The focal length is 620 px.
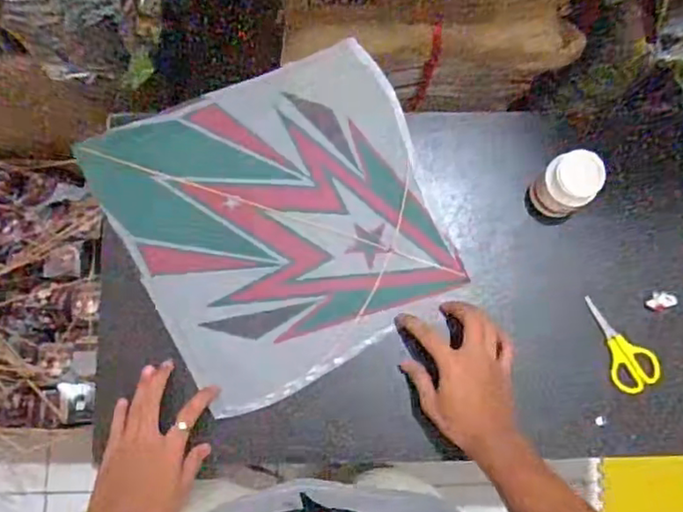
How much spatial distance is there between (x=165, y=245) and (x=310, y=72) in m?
0.259

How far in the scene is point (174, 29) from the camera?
2.621 feet

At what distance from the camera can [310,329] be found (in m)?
0.696

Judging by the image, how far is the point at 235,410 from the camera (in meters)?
0.664

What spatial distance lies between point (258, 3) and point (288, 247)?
36.2cm

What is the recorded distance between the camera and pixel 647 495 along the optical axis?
55.94 inches

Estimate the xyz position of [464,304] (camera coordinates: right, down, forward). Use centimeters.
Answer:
(13.5, 5.4, 68.1)

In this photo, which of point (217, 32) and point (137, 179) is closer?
point (137, 179)

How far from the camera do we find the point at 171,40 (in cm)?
80.1

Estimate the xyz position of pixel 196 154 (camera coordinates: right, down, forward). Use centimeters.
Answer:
(-16.7, -11.7, 71.6)

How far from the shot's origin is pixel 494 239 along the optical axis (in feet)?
2.341

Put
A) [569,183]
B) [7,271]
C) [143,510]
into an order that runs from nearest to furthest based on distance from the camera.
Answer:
[143,510]
[569,183]
[7,271]

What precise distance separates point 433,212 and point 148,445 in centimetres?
39.1

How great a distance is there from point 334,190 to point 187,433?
308 millimetres

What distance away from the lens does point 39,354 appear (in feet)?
3.180

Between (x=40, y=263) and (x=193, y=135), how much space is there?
435 millimetres

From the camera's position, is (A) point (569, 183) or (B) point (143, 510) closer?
(B) point (143, 510)

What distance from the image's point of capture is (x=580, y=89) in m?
0.879

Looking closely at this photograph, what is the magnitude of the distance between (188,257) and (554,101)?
0.573 meters

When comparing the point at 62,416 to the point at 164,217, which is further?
the point at 62,416

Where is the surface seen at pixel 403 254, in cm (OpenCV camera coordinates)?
(7.0, -0.1, 70.1)

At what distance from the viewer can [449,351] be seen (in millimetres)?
653

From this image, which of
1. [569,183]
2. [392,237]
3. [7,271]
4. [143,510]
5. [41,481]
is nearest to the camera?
[143,510]
